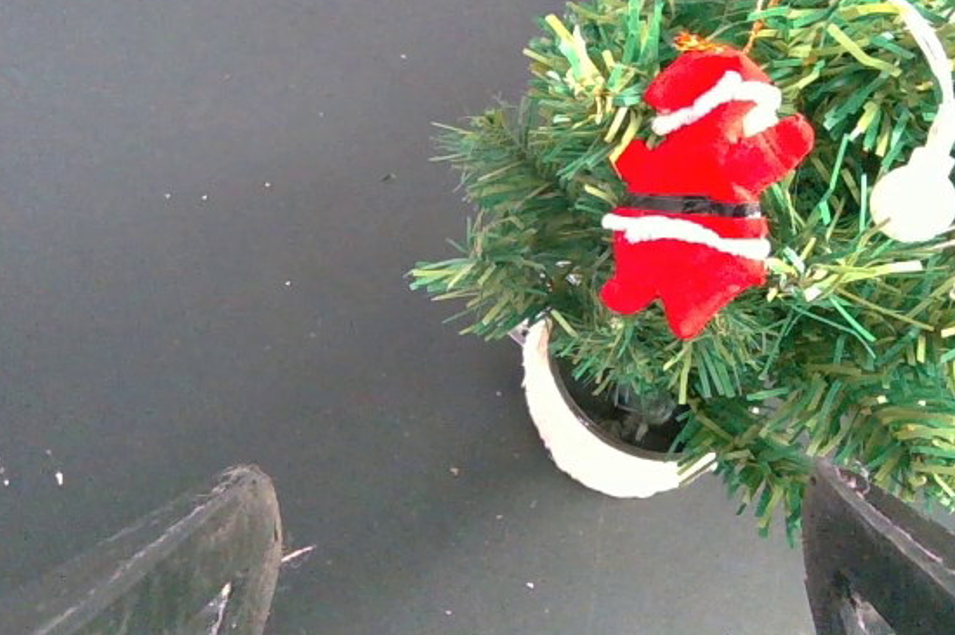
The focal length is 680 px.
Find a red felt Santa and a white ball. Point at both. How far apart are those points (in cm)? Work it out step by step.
Red felt Santa: at (690, 229), depth ≈ 13.3 cm
White ball: at (914, 200), depth ≈ 13.0 cm
Difference across the image ≈ 4.3 cm
Depth difference = 13.3 - 13.0 = 0.3 cm
Straight-line distance = √(difference across the image² + depth difference²) = √(4.3² + 0.3²) = 4.3 cm
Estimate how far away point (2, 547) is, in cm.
28.0
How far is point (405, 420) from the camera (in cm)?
34.1
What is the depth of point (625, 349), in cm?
19.7
